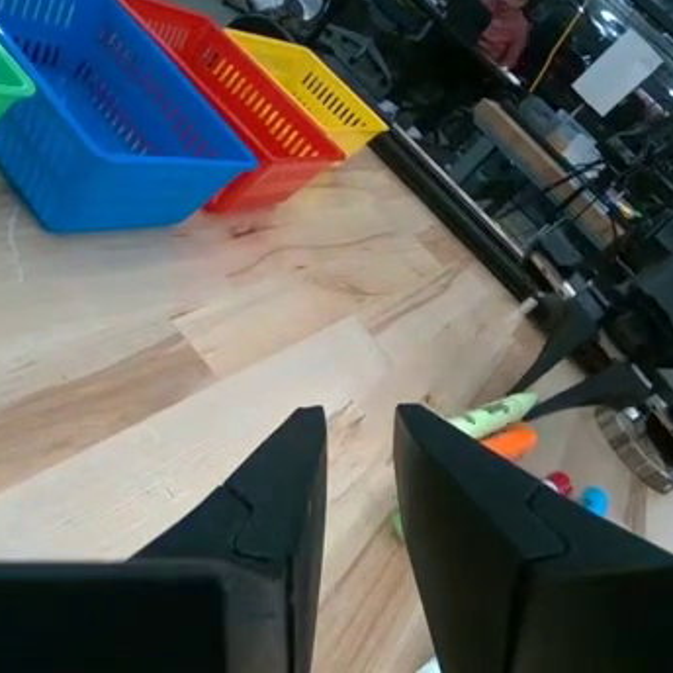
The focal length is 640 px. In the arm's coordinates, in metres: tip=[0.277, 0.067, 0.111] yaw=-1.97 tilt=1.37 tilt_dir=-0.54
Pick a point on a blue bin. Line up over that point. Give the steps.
Blue bin: pixel (143, 167)
Spot straight below the gripper: below the image
Gap right in the image ≈ -0.057 m
Gap up in the image ≈ 0.178 m
Image right, in the arm's axes = (cos(yaw), sin(yaw)) = (cos(-1.97), sin(-1.97)) = (-0.389, -0.921)
Image up, in the arm's axes = (-sin(yaw), cos(yaw)) = (0.921, -0.389)
Move = gap right * image right + gap up * image up = -0.057 * (-0.389, -0.921) + 0.178 * (0.921, -0.389) = (0.186, -0.017) m
Target = tip + move = (0.277, 0.067) + (0.186, -0.017) = (0.463, 0.050) m
Distance to move = sqrt(0.186^2 + (-0.017)^2) = 0.187 m
Lined up before the move (within 0.02 m)? 0.187 >= 0.02, so no
